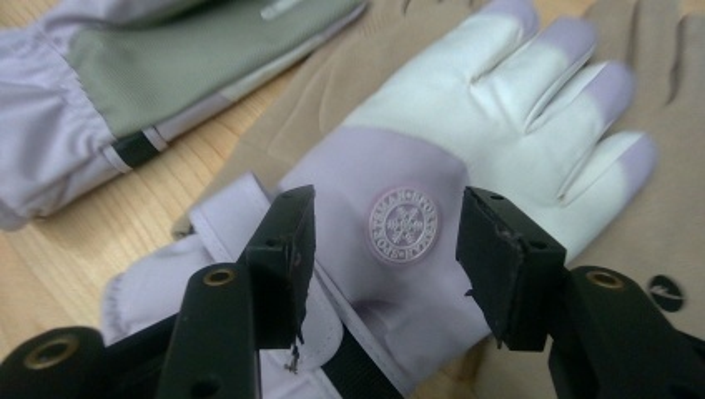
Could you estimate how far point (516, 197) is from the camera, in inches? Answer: 5.3 in
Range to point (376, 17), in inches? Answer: 8.6 in
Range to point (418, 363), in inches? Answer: 4.9 in
